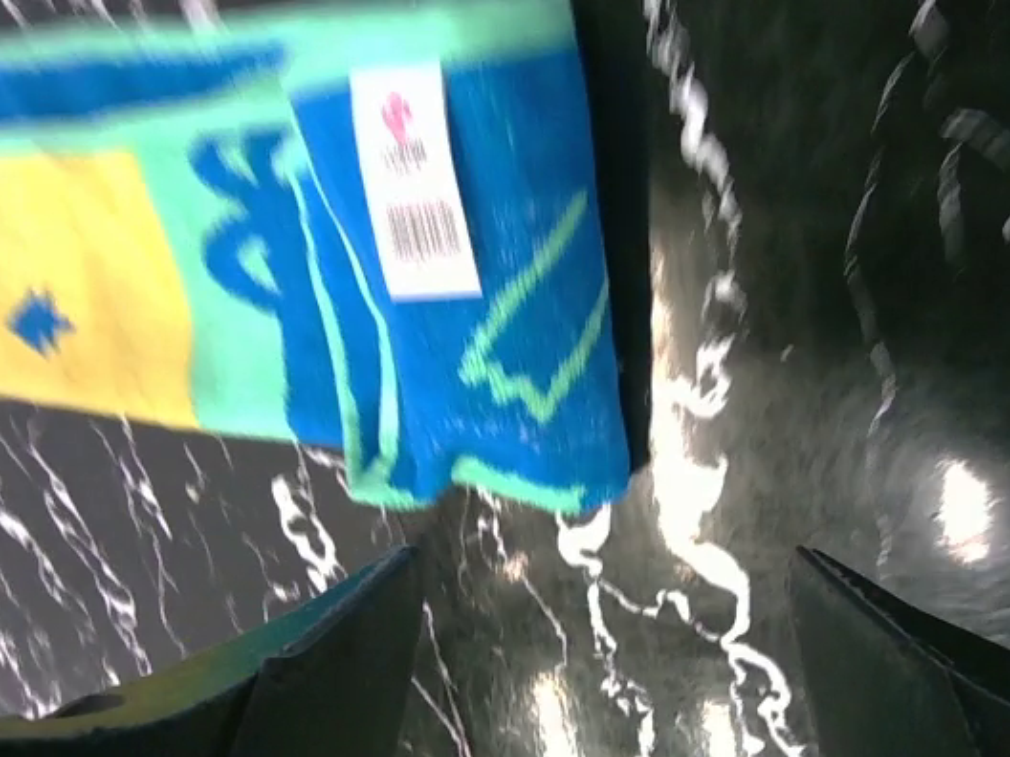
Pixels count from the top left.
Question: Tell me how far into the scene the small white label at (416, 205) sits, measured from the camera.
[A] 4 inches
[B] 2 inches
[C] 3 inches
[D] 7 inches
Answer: D

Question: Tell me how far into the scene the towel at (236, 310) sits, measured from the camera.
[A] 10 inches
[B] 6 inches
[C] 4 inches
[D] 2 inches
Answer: A

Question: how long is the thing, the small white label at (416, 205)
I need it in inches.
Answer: 2 inches

